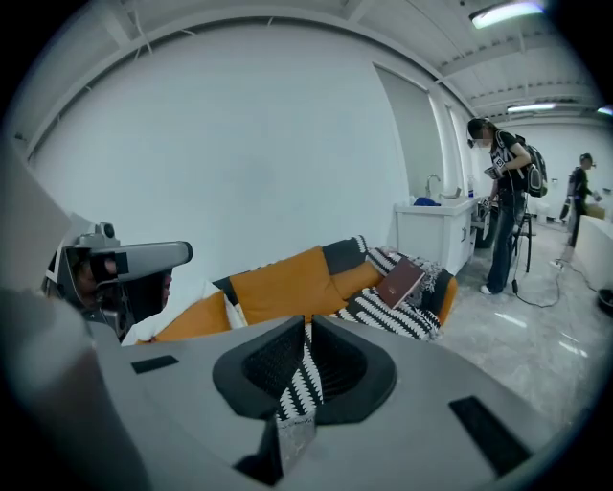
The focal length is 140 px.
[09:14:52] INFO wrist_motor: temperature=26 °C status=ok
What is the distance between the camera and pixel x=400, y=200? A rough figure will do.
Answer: 44 inches
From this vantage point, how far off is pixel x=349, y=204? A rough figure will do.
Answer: 38 inches
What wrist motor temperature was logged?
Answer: The log gives a wrist motor temperature of 26 °C.
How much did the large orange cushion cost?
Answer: I can't tell its price from the photo.
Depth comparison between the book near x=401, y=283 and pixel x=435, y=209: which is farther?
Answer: pixel x=435, y=209
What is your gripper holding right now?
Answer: Nothing that I can see.
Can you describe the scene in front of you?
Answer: I'm in a white-walled room with a shiny floor, facing a sofa with orange and dark cushions and black-and-white patterned fabric. To the right, a person wearing a cap and a backpack stands by a white sink cabinet. Another person stands further back under the ceiling lights.
